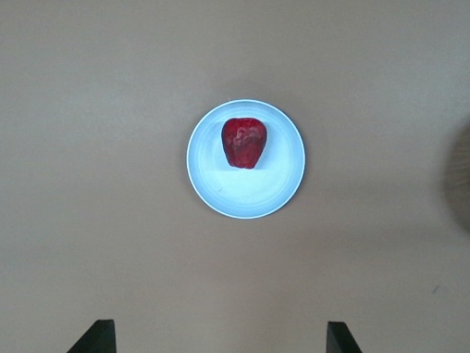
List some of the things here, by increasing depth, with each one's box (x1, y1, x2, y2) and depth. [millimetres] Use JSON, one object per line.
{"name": "red apple", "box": [221, 118, 267, 169], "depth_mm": 553}
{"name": "light blue plate", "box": [187, 99, 305, 219], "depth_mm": 632}

